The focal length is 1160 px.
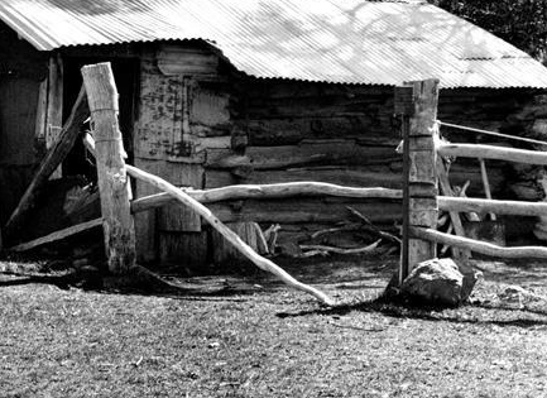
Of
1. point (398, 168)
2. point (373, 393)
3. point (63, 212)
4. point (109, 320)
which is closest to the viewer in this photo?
point (373, 393)

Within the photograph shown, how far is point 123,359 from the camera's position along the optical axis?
6.57 m

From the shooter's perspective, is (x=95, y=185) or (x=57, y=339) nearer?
(x=57, y=339)

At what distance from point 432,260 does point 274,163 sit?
4.37 meters

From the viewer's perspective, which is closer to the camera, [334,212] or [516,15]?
[334,212]

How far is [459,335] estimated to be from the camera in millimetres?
7438

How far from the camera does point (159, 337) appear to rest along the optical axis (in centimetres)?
709

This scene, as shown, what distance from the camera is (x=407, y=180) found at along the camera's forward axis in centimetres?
865

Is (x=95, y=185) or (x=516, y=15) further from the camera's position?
(x=516, y=15)

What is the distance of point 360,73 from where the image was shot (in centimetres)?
1235

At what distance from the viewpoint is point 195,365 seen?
647cm

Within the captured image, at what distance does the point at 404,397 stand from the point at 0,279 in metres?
4.39

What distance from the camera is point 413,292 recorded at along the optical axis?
328 inches

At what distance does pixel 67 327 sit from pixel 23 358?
82cm

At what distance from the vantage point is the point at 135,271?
936cm

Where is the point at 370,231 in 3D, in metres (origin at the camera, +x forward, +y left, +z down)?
(12.79, -1.06, 0.36)

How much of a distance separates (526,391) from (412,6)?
9932 mm

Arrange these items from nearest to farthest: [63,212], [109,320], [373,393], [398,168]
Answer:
[373,393] → [109,320] → [63,212] → [398,168]

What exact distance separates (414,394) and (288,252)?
6.21 metres

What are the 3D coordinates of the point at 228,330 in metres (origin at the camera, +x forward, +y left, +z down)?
(7.34, 0.29, 0.83)

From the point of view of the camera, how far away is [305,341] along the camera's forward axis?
712cm

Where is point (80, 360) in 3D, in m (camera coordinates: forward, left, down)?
(6.54, 1.09, 0.91)

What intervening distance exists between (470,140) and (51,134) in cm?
512
